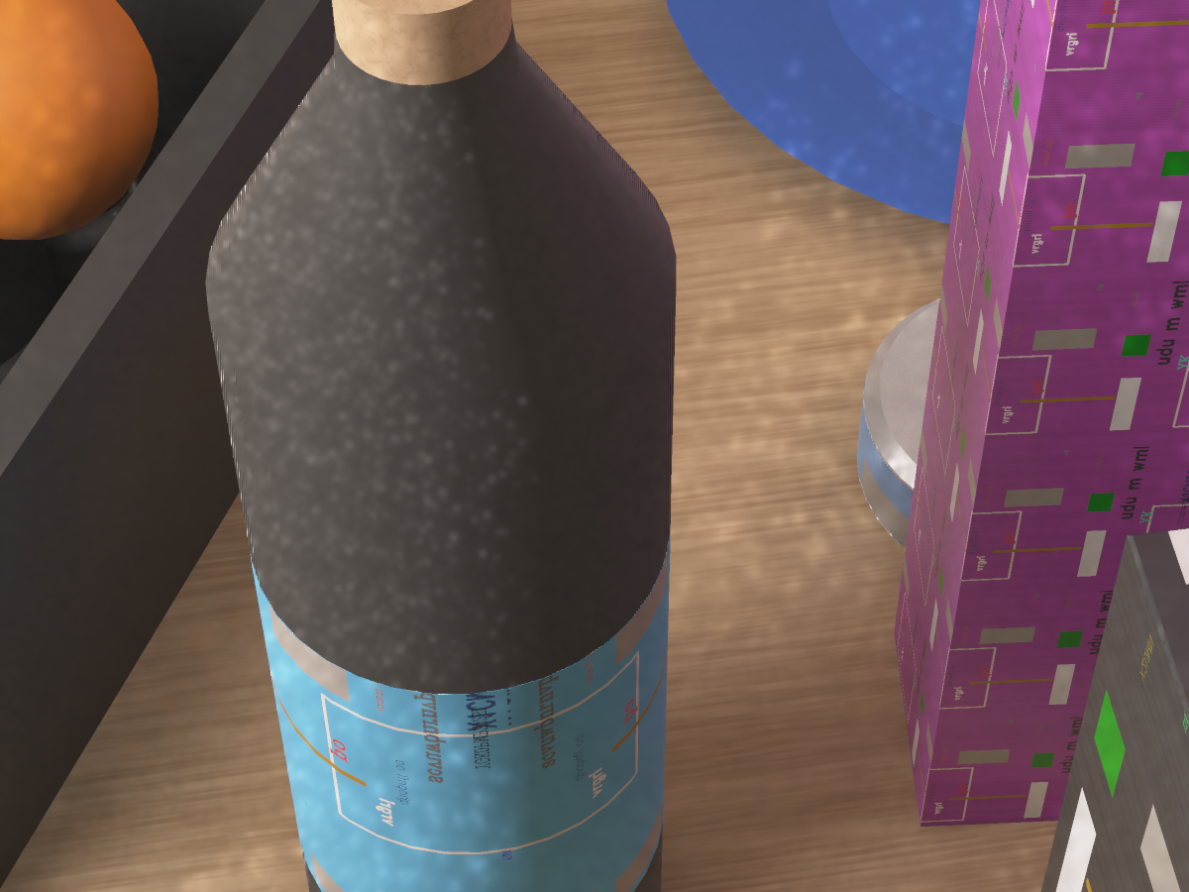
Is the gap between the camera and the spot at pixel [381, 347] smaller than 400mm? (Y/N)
N
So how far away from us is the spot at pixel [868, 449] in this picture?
I'd estimate 764mm.
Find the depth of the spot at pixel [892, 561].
I'd say 770mm.
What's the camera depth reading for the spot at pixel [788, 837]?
717mm or so.
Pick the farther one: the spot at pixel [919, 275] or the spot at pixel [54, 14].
Looks like the spot at pixel [919, 275].
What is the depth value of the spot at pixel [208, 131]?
706mm, roughly.
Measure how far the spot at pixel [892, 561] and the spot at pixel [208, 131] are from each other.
Roughly 219mm.
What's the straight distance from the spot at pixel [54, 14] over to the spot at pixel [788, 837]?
roughly 277mm
